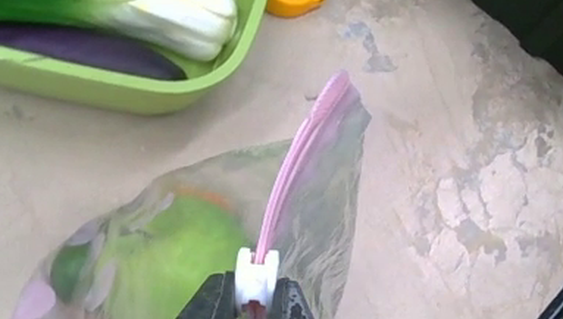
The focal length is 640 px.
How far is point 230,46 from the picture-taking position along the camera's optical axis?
483 millimetres

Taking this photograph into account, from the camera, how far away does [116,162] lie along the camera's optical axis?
461 millimetres

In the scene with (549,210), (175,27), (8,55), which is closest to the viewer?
(8,55)

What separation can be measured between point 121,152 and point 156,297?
209 millimetres

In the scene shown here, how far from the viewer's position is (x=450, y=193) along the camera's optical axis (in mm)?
531

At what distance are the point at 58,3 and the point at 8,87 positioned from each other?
0.077 metres

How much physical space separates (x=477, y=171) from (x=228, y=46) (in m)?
0.239

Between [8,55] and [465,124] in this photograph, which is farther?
[465,124]

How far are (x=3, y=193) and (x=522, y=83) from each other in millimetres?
465

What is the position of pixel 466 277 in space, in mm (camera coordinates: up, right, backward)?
(-94, 148, -501)

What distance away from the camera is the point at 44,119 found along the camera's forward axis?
0.461 metres

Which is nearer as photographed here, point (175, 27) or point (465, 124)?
point (175, 27)

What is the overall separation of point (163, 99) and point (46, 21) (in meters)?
0.099

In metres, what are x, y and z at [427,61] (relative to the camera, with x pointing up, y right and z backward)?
(0.090, 0.133, -0.584)

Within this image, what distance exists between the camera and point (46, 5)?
419 millimetres

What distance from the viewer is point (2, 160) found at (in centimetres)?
44.0

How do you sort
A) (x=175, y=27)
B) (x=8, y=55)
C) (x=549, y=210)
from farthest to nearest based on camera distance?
1. (x=549, y=210)
2. (x=175, y=27)
3. (x=8, y=55)

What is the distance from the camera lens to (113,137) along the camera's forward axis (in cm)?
46.9

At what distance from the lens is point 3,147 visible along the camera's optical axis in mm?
443

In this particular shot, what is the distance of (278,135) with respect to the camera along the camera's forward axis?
1.669 feet

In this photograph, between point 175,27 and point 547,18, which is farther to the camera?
point 547,18

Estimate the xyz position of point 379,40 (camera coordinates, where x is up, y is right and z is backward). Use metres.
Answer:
(0.107, 0.089, -0.579)

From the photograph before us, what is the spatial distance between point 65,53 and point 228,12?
0.120 metres
